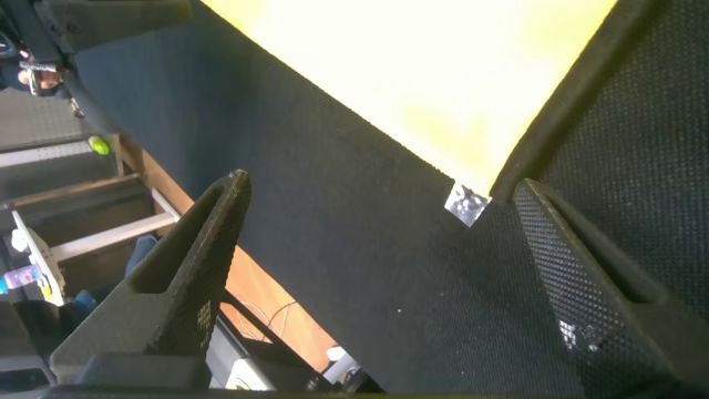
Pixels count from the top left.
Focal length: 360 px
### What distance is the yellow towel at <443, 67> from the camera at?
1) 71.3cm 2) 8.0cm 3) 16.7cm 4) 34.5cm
3

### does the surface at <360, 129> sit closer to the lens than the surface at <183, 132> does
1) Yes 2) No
1

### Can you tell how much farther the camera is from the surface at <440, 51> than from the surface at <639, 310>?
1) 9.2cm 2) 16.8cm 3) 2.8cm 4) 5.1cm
1

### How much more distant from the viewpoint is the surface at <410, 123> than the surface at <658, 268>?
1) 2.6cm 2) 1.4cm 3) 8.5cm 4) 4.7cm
4

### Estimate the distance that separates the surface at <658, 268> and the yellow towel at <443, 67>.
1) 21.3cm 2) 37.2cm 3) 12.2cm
3

